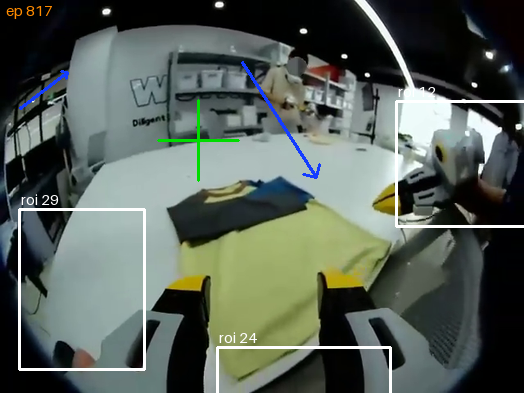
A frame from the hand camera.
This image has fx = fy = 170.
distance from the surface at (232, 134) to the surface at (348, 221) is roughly 210.5 centimetres
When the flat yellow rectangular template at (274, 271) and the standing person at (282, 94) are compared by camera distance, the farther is the standing person.
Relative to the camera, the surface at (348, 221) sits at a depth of 37.4 centimetres.
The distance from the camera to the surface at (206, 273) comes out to 23.8 centimetres.
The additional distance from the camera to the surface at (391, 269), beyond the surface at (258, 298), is 3.3 centimetres.
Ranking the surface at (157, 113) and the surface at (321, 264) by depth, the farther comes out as the surface at (157, 113).
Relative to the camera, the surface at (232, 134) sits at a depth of 218.3 centimetres.
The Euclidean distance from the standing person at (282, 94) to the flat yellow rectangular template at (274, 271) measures 170.0 centimetres.
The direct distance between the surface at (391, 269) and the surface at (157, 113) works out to 287.3 centimetres.
